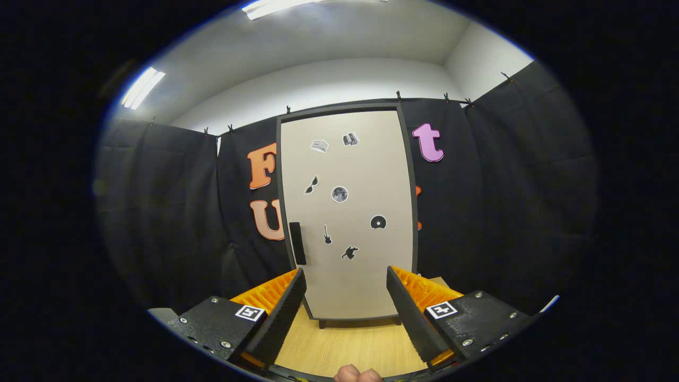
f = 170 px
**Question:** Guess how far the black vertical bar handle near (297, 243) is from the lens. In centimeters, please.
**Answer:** The depth is 44.9 centimeters.

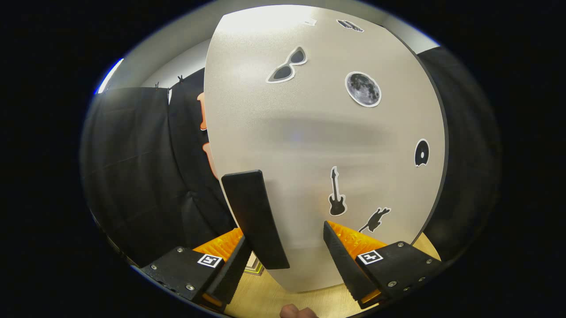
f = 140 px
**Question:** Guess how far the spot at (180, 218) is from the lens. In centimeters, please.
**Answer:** The depth is 70.3 centimeters.

